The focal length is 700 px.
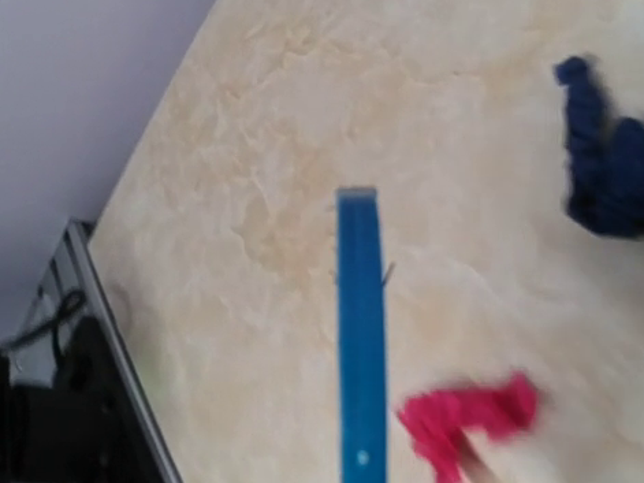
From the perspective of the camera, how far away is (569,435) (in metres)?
0.213

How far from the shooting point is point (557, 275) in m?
0.232

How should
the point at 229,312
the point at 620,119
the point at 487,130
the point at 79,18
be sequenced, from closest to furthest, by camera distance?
the point at 620,119 < the point at 487,130 < the point at 229,312 < the point at 79,18

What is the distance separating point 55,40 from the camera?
491 mm

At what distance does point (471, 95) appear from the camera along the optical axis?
284 mm

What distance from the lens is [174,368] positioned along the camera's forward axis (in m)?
0.399

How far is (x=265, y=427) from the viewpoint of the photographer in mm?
325

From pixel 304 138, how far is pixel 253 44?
0.104 meters

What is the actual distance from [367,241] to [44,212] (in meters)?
0.500

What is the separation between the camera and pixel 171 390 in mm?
395

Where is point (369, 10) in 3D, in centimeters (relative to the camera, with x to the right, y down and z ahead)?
(2.4, -12.0, 35.1)

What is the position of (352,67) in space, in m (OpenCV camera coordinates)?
(0.015, -0.089, 0.350)

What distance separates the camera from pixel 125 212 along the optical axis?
19.92 inches

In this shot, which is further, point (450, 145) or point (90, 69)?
point (90, 69)

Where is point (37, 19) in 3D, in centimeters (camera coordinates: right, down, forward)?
(-20.8, -16.0, 47.6)

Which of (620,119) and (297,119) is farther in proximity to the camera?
(297,119)

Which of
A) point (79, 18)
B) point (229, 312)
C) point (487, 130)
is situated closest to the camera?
point (487, 130)

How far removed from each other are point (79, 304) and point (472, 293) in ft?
0.961

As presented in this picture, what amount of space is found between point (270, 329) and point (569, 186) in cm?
16.7

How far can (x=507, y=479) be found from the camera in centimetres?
22.4

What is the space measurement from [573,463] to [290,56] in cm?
27.5

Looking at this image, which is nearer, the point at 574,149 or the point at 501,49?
the point at 574,149

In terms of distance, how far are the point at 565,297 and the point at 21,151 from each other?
0.448m
